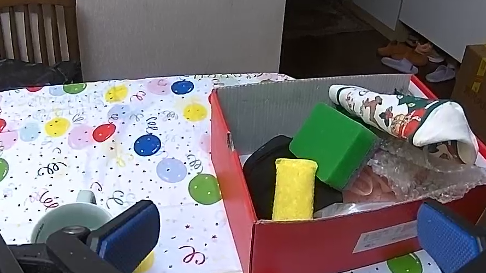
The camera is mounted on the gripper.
What's the minimum gripper opening that fits around the green foam block in centimeters? 6.1
How far from the camera would you say the green foam block is in centimeters? 41.7
Can you tell how far the yellow sponge is from the camera in centimeters? 40.3
